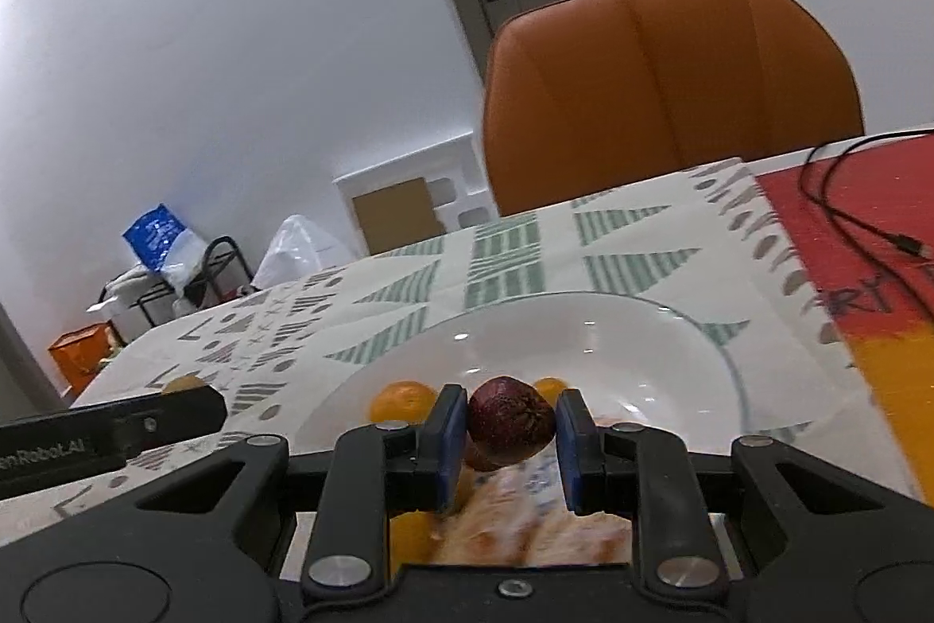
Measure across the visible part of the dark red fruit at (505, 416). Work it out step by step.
Actual size: about 2.0 cm
Edges: (483, 383), (531, 455)
Size in pixels = sqrt((531 - 483)^2 + (455 - 383)^2) = 87 px
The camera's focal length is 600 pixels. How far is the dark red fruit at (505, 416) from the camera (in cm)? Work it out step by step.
Depth = focal length * actual size / size in pixels = 600 * 2.0 / 87 = 13.8 cm
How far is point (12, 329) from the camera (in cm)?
203.9
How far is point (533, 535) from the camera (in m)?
0.208
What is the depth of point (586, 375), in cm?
28.2
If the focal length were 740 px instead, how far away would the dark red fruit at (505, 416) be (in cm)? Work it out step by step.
Depth = focal length * actual size / size in pixels = 740 * 2.0 / 87 = 17.0 cm
